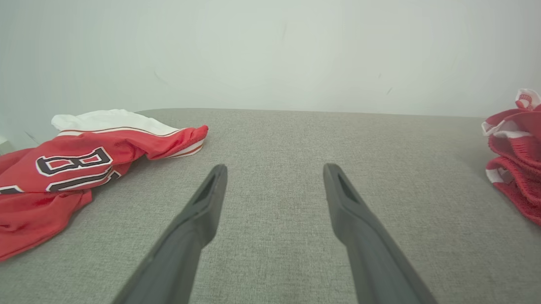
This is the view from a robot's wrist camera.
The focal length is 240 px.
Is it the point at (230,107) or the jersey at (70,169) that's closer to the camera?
the jersey at (70,169)
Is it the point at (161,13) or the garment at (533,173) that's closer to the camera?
the garment at (533,173)
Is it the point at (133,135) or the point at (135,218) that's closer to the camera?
the point at (135,218)
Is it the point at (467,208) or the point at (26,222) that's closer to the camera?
the point at (26,222)
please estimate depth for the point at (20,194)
0.208 metres
